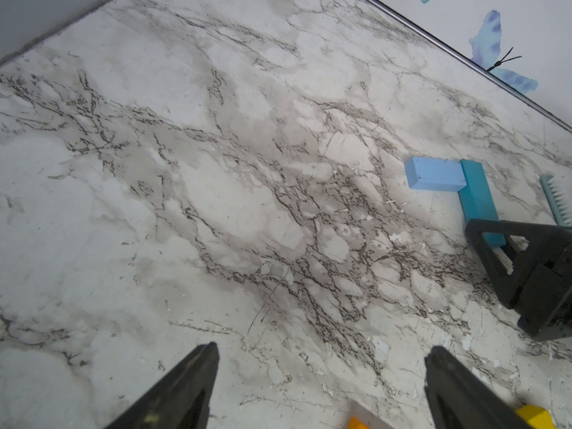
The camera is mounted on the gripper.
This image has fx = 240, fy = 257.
- With depth held fixed, what translation aligns the gripper with the light-blue block seen at [433, 174]? (Unit: inches)
- 4.6 inches to the right, then 0.6 inches up
- What's the fingertip-to-target distance if the target is the deep teal block seen at [476, 194]? (Unit: inches)
- 9.3 inches
- How far left or right should I steer the arm to line up with the yellow block seen at [533, 413]? (Unit: inches)
- 6.5 inches to the right
- how about the yellow block seen at [533, 413], up or down from the gripper's centerline in the gripper cam?
- down
